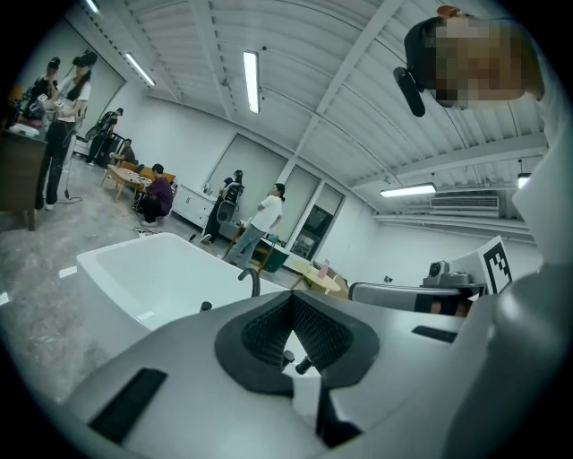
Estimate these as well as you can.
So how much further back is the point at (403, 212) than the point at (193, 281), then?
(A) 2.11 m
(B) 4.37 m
(A) 2.11 m
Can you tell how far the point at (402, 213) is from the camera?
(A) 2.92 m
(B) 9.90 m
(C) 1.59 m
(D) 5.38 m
(A) 2.92 m
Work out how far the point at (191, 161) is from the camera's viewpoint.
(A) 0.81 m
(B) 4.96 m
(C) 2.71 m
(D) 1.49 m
(C) 2.71 m
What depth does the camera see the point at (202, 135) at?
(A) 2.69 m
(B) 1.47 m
(A) 2.69 m
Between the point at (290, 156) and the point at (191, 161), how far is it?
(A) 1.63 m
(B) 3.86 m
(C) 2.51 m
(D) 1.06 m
(C) 2.51 m
